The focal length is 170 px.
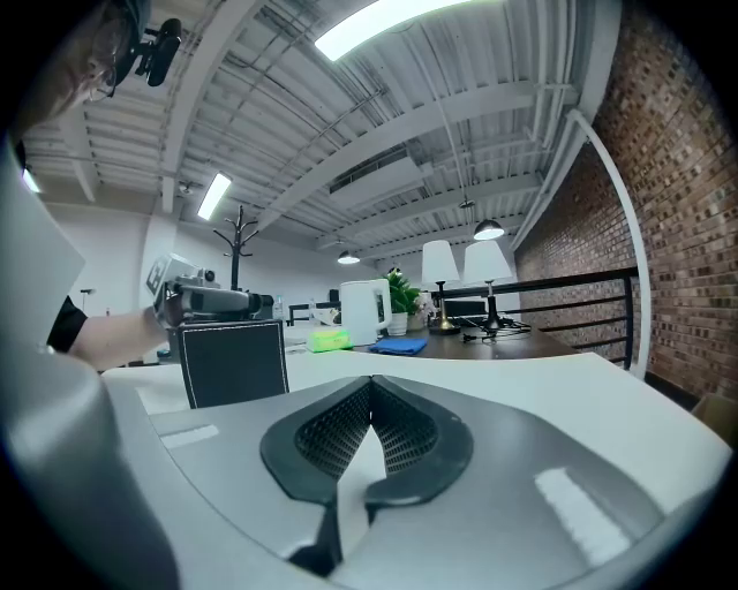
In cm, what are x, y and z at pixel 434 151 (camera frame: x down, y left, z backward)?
(-214.3, -95.7, -212.3)

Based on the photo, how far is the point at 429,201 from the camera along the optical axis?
341.9 cm

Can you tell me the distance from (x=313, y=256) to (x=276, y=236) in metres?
1.181

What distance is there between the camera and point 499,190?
8.582 feet

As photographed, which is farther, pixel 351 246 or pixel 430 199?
pixel 351 246

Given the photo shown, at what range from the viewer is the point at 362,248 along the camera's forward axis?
18.606ft

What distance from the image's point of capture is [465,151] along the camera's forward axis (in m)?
2.014

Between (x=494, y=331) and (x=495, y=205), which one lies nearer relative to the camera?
(x=494, y=331)

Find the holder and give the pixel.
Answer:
[234,361]

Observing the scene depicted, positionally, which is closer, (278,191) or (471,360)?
(471,360)

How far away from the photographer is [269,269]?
158.09 inches

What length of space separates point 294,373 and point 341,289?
36.1 cm

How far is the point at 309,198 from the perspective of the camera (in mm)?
3246

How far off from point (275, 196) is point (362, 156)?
215.7 centimetres

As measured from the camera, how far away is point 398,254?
522.2 cm

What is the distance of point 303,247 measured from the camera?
4.767m

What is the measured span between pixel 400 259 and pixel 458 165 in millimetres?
3330

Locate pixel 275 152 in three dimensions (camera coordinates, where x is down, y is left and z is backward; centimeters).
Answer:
(-211.2, 144.0, -200.0)
